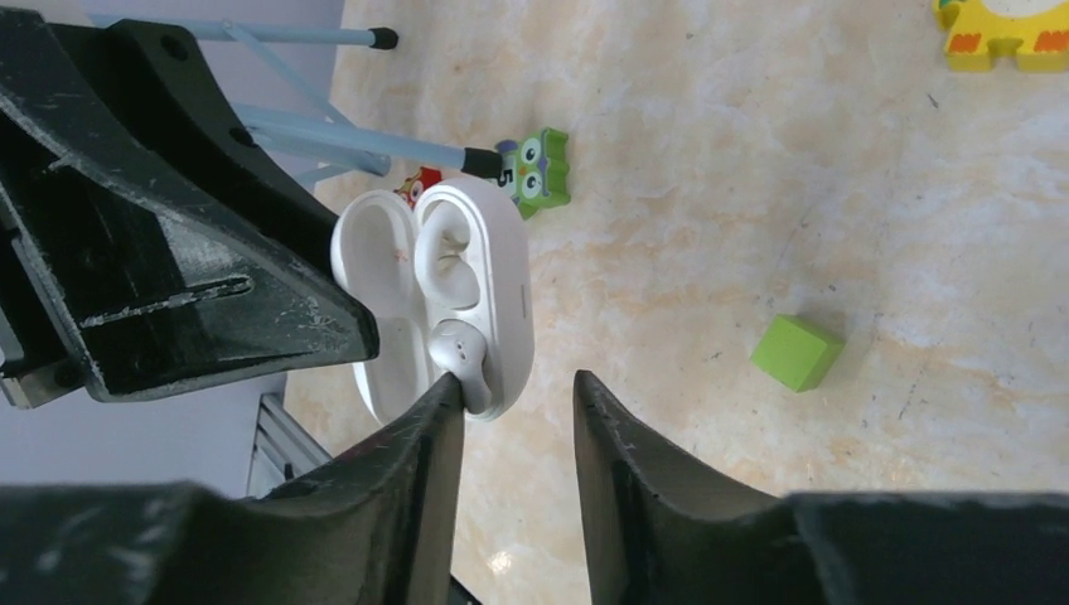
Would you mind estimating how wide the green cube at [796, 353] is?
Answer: Around 3.1 centimeters across.
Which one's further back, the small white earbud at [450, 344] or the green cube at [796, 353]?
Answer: It's the green cube.
